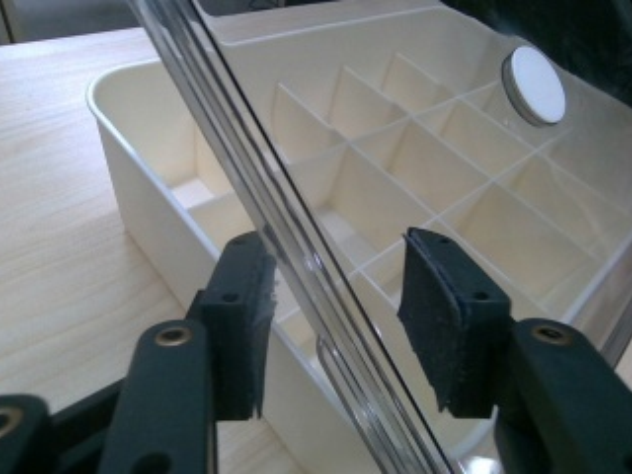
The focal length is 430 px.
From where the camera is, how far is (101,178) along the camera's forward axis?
0.794 feet

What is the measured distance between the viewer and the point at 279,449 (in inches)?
6.88

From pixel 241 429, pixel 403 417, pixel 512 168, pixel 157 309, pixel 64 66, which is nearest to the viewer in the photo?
pixel 403 417

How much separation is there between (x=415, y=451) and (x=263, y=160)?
6.2 centimetres

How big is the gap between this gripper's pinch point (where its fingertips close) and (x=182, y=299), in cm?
10.7

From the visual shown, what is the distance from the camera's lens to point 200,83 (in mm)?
78

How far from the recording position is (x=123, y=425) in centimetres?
5.0

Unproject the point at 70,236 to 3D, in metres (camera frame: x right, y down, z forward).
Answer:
(-0.126, -0.001, 0.213)

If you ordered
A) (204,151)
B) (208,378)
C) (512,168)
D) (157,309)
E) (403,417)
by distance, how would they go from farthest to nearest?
(512,168) → (204,151) → (157,309) → (403,417) → (208,378)

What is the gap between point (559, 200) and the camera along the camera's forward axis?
0.279m

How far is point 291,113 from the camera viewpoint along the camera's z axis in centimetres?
25.9

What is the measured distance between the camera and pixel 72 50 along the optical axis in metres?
0.310

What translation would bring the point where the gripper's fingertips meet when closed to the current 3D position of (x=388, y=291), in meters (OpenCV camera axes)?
(0.034, 0.021, 0.116)

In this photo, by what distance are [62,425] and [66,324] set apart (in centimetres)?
14.8

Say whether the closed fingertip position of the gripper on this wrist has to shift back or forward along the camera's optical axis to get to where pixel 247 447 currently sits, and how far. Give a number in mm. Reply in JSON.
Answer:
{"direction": "forward", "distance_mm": 59}

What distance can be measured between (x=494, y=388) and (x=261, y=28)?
41.3 cm

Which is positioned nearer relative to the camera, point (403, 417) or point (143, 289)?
point (403, 417)

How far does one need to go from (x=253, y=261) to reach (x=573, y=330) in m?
0.058

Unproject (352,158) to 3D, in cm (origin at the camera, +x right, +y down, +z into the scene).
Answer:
(2.0, -4.3, 23.9)

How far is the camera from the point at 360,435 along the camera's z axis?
0.091 meters

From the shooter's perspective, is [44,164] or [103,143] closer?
[103,143]

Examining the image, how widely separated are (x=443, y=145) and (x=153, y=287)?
0.602 ft

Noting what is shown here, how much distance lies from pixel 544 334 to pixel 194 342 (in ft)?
0.184

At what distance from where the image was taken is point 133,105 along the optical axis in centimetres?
19.7

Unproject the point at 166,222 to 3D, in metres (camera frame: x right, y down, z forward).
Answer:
(-0.058, -0.006, 0.164)

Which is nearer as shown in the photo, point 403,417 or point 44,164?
point 403,417

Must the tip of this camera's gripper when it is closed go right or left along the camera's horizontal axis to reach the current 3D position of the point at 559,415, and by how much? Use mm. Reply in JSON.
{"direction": "right", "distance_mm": 26}
